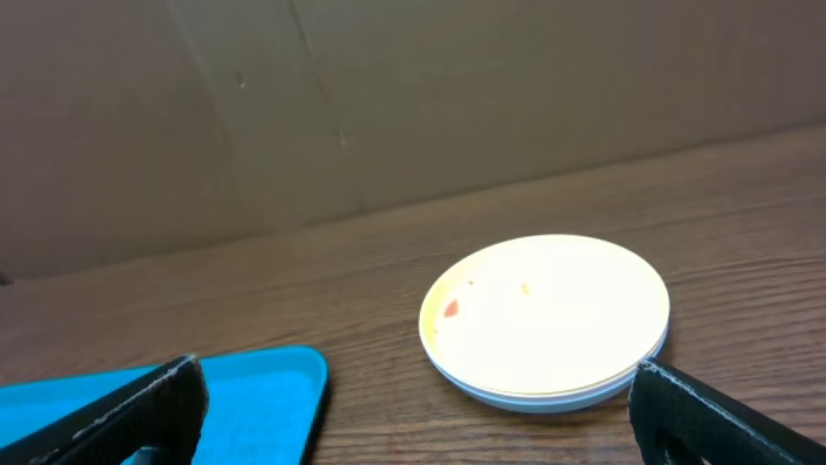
Input: You're trying to reach the light blue plate @ (265, 383). Move left or right? Reply in plain English.
Output: Relative to my fingers, the light blue plate @ (265, 383) is on my left.
Input: Can you tell how far the light blue plate @ (265, 383) is from the camera? Reply in plain English.
Output: Seen from the camera, the light blue plate @ (265, 383) lies at a depth of 374 millimetres.
Input: how much up/down does the arm need to go, in the end effector's frame, to face the light blue plate @ (265, 383) straight on
Reply in plain English.
Output: According to the wrist camera, the light blue plate @ (265, 383) sits relative to the claw's center line at 213 millimetres down.
